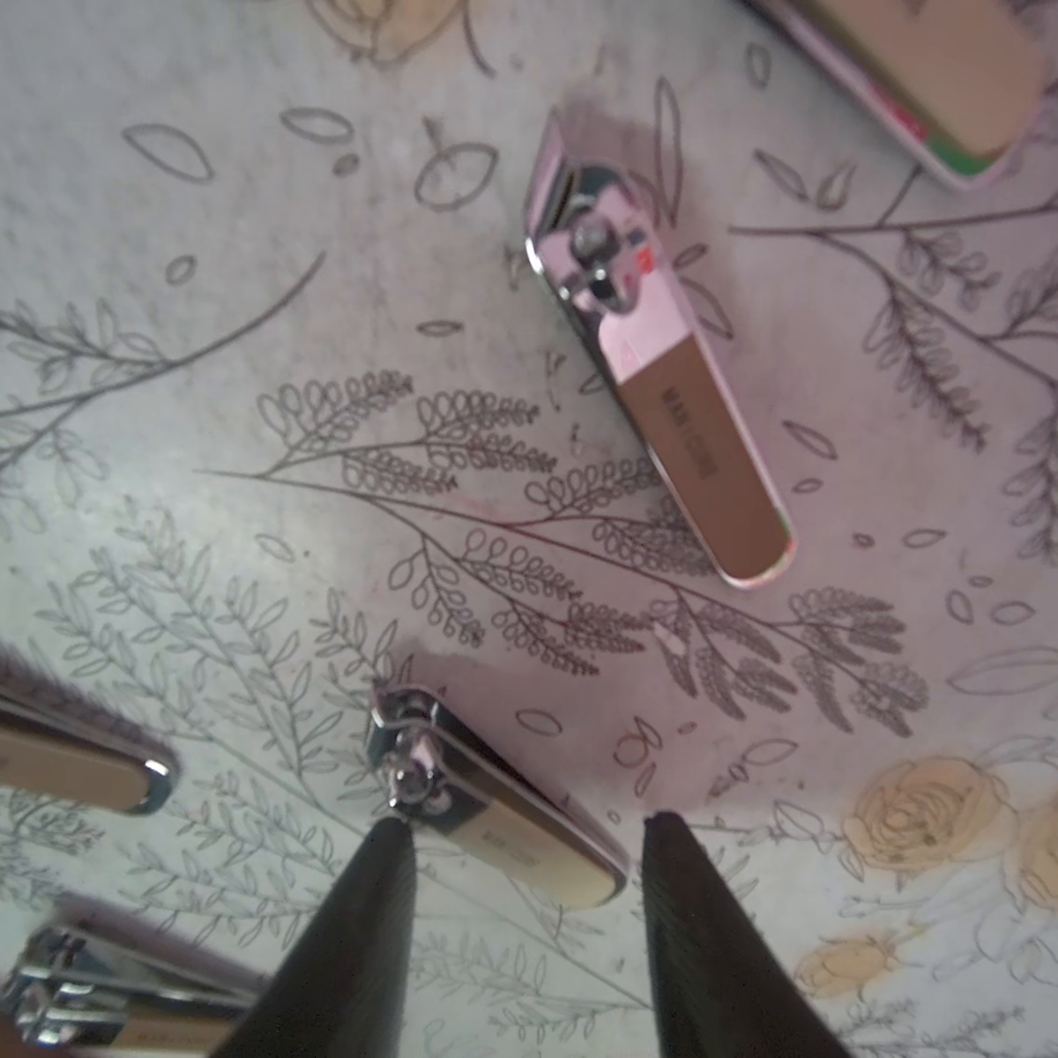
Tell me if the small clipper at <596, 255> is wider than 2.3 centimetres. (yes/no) No
